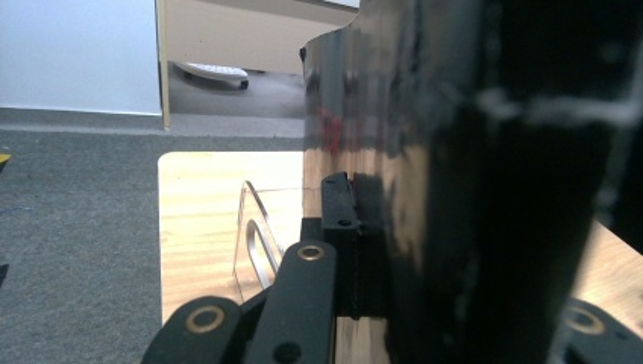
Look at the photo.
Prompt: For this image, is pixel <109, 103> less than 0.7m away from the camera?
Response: no

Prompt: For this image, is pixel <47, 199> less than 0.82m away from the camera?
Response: no

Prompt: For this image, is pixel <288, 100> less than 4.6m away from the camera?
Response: yes

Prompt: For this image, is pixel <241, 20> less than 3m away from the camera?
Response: yes

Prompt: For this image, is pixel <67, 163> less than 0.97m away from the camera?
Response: no

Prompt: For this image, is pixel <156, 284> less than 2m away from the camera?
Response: yes

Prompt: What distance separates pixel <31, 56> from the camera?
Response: 1.23m

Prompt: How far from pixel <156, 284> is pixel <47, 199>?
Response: 0.52m

